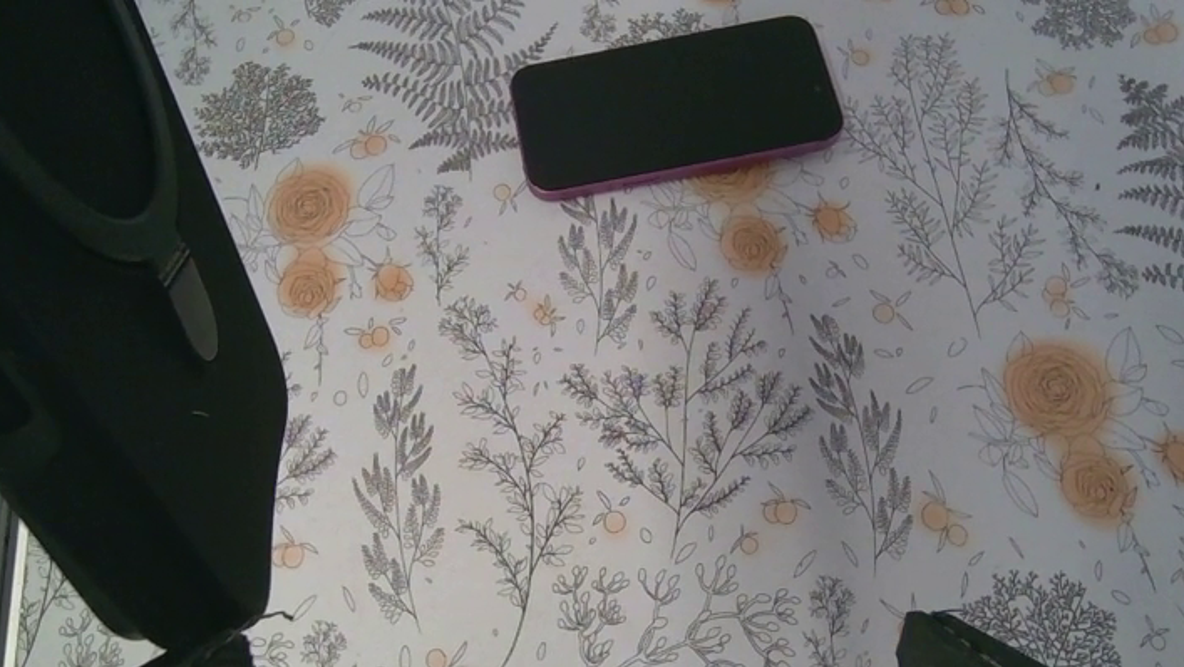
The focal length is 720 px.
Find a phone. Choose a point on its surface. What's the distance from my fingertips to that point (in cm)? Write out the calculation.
Where the fingertips would meet: pixel (582, 664), depth ≈ 9.5 cm
Phone: pixel (704, 101), depth ≈ 33.2 cm
Ahead = object depth − fingertip depth = 33.2 − 9.5 = 23.7 cm
Right of the fingertips ≈ 6.1 cm
Down from the fingertips ≈ -17.6 cm
Total distance = √(ahead² + right² + down²) = √(23.7² + 6.1² + (-17.6)²) = 30.1 cm
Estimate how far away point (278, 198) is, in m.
0.338
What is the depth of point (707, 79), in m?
0.335
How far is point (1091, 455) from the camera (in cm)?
29.5
